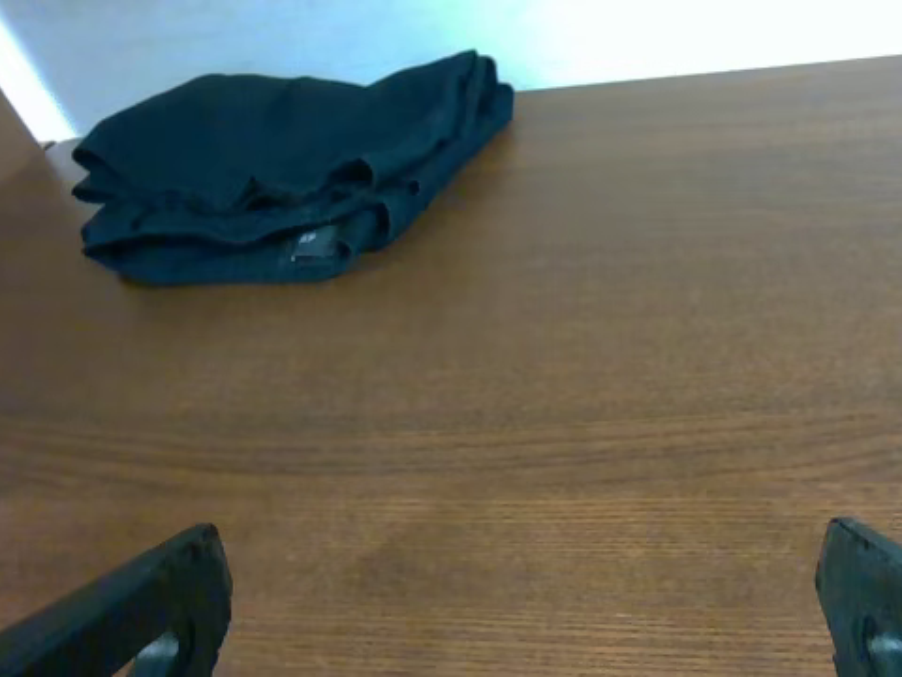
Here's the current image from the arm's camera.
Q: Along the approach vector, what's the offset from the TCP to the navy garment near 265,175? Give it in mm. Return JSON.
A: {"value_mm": 361}
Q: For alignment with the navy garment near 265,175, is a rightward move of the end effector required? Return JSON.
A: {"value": false}
